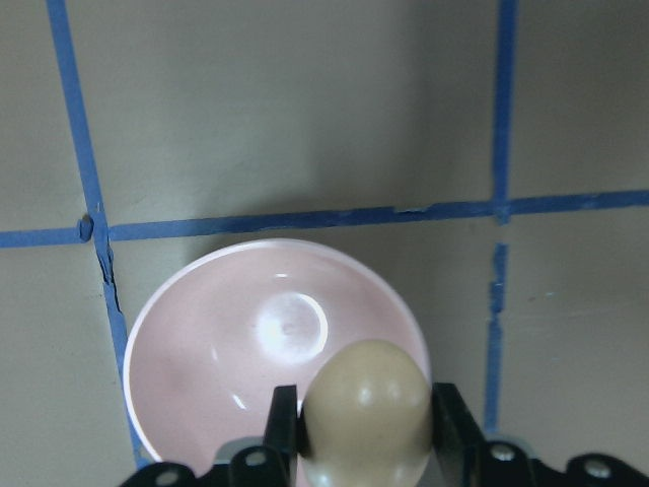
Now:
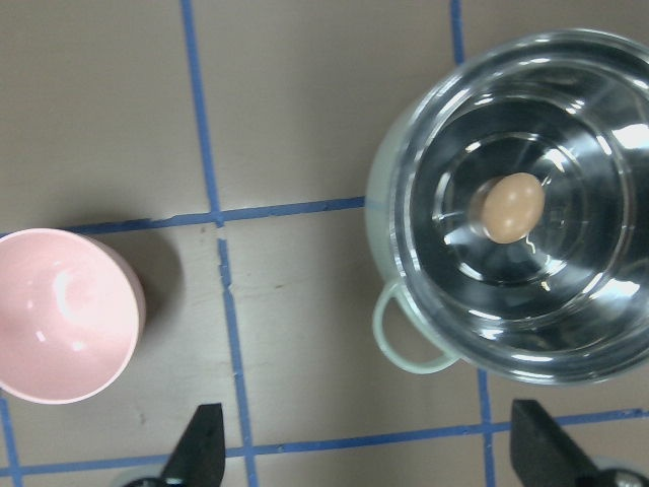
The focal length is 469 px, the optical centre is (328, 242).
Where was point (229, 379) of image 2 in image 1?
hidden
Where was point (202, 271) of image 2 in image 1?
[462, 291]
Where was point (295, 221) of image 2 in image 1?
[624, 220]
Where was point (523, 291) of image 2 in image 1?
out of view
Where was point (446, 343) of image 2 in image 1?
out of view
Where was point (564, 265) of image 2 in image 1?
out of view
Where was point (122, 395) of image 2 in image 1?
hidden
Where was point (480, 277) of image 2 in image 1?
out of view
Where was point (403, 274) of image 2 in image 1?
out of view
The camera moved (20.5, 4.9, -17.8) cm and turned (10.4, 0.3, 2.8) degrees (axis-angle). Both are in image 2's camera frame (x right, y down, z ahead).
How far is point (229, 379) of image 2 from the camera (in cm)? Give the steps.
Same point in image 1: hidden, so can't triangulate
Depth by eye ≈ 46.7 cm
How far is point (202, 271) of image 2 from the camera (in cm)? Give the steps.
Same point in image 1: (462, 291)
Lens distortion: small
With the camera's turn undone = (462, 291) rotated by (-10.4, -0.3, -2.8) degrees = (468, 373)
Shift in x = 468 − 202 = 266 px
Pixels from centre = 468 − 328 = 140 px
Depth = (focal length × move right − pixels from centre × move ahead) ÷ shift = (469 × 20.5 − 140 × (-17.8)) ÷ 266 = (9614.5 − (-2492)) ÷ 266 = 12106.5 ÷ 266 = 45.5 cm
